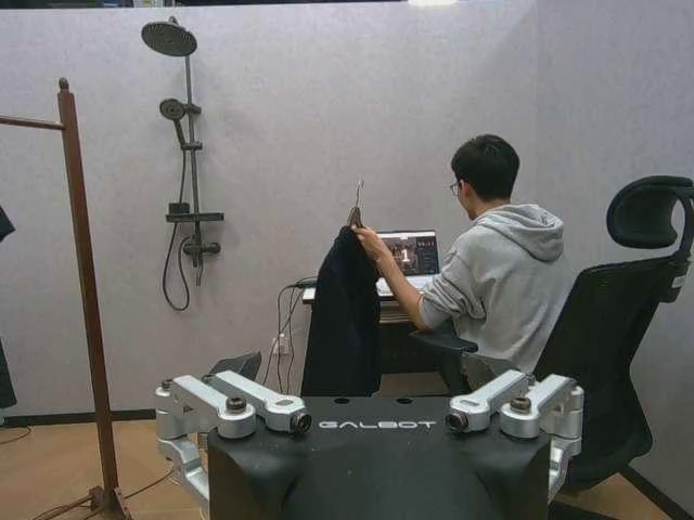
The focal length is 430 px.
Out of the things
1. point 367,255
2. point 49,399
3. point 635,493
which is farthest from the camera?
point 49,399

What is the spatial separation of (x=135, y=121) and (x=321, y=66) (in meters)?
1.00

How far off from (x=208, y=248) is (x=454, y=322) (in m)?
1.41

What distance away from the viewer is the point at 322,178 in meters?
2.21

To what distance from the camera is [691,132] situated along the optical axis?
133.2 cm

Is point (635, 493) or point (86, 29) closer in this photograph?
point (635, 493)

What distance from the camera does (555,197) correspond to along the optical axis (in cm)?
208.6

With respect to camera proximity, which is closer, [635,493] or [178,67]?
[635,493]

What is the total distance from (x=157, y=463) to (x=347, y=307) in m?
1.38

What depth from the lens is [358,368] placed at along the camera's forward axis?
1116mm

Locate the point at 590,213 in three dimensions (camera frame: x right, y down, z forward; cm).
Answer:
(108.5, -21.1, 183.5)

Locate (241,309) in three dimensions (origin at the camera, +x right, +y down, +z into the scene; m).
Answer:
(-0.536, 0.251, 2.264)

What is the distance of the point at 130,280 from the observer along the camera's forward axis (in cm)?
223.5

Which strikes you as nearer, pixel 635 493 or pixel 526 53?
pixel 635 493

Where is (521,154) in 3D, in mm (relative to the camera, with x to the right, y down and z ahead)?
(933, -562, 2193)

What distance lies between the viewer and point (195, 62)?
7.015 feet

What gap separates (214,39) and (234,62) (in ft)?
0.50

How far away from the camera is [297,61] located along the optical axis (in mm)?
2151

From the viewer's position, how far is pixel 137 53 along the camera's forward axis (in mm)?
2130

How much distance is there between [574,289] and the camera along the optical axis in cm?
90.0

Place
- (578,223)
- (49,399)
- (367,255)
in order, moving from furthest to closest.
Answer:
(49,399) > (578,223) > (367,255)

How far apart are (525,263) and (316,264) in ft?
4.15

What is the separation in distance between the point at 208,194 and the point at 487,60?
1600mm
